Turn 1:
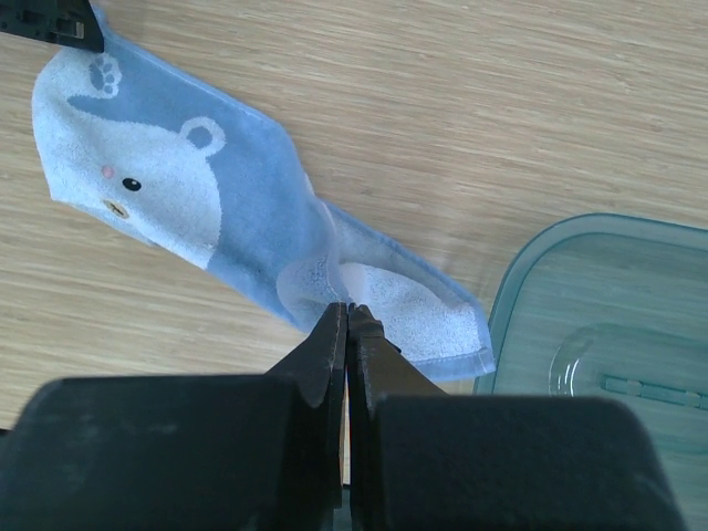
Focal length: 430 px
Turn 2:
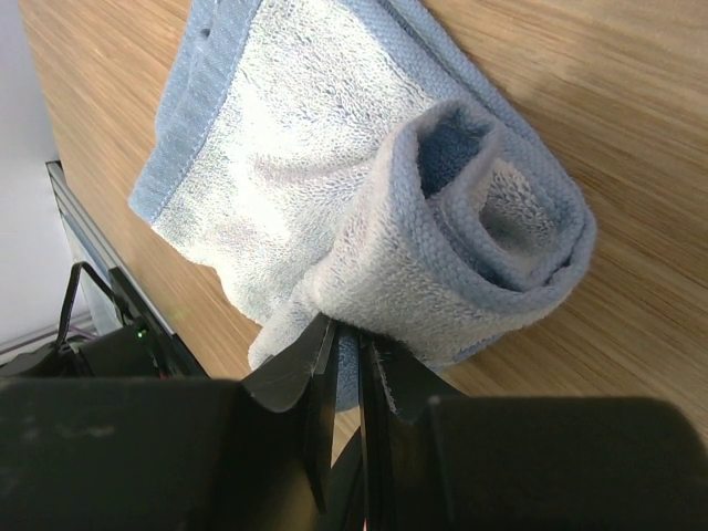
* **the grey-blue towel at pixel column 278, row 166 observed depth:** 168 mm
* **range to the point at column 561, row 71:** 93 mm
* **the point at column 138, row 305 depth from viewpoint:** 428 mm
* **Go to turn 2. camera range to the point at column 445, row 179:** 113 mm
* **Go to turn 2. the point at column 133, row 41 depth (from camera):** 244 mm
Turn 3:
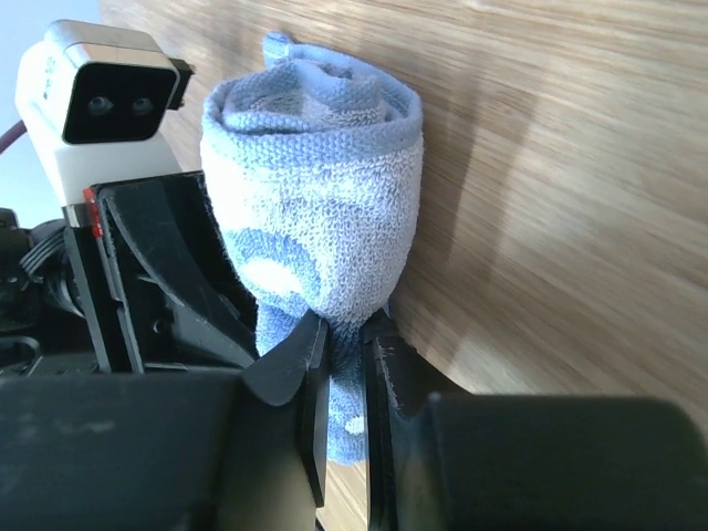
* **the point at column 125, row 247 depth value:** 175 mm
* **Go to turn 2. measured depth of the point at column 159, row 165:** 201 mm
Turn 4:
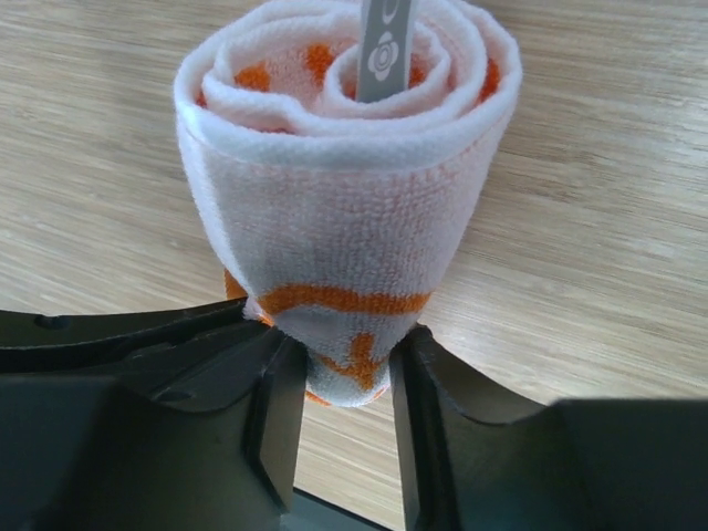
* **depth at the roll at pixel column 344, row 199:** 73 mm
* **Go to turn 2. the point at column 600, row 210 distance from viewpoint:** 98 mm
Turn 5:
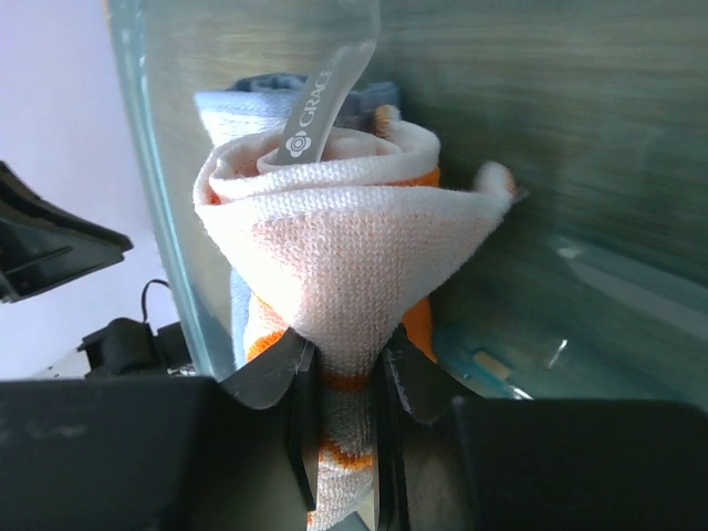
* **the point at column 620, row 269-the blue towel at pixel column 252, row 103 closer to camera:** The point at column 620, row 269
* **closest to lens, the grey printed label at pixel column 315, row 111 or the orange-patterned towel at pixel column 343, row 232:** The orange-patterned towel
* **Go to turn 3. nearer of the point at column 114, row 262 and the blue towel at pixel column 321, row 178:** The blue towel at pixel column 321, row 178
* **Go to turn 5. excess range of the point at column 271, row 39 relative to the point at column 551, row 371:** 82 mm
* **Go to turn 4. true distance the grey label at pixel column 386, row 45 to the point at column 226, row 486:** 81 mm
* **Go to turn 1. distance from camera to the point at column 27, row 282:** 354 mm
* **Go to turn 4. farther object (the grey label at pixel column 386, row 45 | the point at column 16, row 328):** The point at column 16, row 328
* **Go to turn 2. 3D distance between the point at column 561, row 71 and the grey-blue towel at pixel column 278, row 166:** 106 mm
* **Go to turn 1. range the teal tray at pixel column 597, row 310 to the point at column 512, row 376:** 94 mm
